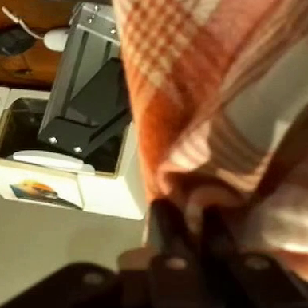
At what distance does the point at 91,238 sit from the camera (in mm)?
2531

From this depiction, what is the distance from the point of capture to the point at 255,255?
0.434ft

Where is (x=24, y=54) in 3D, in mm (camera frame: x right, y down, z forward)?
(-257, -197, 1143)

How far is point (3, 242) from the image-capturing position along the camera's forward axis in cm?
268.3

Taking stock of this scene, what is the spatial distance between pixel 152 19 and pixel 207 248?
7.2 cm

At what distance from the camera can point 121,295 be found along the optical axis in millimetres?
121

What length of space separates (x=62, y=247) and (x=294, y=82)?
8.134 ft

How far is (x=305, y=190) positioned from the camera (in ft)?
0.546

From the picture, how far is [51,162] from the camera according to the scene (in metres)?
1.115

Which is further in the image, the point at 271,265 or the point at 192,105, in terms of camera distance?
the point at 192,105

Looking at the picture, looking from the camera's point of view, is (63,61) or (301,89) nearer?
(301,89)

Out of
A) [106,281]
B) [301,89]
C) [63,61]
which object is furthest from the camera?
[63,61]

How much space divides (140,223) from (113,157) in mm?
1366

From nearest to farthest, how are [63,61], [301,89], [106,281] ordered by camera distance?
[106,281]
[301,89]
[63,61]

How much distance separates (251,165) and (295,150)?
14 millimetres

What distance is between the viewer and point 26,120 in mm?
1269

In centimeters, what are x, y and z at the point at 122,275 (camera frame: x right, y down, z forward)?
(-0.7, 2.7, 12.8)

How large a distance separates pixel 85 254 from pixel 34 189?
52.19 inches

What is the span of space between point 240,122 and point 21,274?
2.553 metres

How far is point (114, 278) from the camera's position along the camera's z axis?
4.73 inches

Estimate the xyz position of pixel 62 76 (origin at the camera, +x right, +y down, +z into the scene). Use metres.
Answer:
(-0.139, -0.118, 0.879)

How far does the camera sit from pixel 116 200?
121.3cm

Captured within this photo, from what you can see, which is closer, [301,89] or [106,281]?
[106,281]
